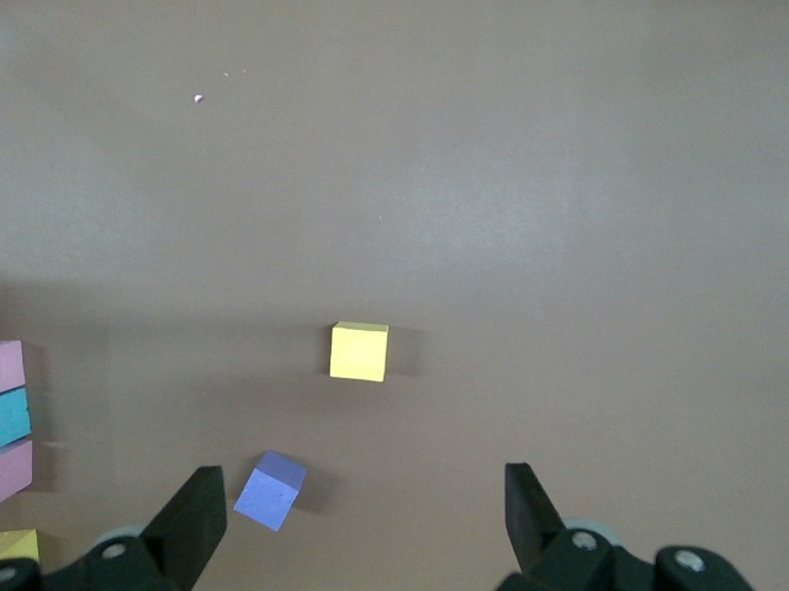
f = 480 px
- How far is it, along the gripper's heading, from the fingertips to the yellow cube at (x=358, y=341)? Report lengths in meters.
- 0.391 m
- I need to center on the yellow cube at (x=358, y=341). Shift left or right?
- Left
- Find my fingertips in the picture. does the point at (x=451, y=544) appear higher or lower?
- Lower
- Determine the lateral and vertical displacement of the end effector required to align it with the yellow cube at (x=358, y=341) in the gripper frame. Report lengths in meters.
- Left by 0.031 m; down by 0.037 m
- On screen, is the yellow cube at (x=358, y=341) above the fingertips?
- Yes
